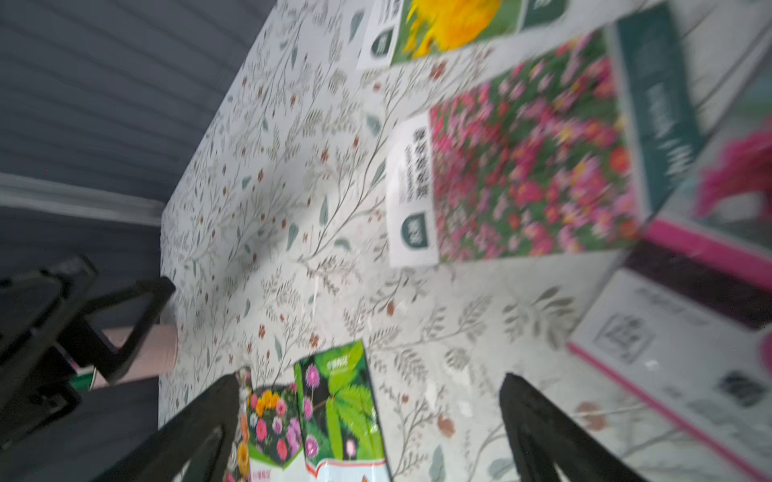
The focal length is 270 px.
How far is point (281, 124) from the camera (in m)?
0.379
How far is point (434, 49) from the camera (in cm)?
22.3
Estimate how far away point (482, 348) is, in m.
0.169
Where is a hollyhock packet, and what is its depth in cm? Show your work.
Pixel: (537, 166)
Endpoints: (505, 72), (574, 252)
Size in the image = √((574 - 505)² + (252 - 72)²) = 193 px
Real size ≈ 11.8 cm
Distance = focal length · real size / size in the image = 270 · 11.8 / 193 = 16.5 cm
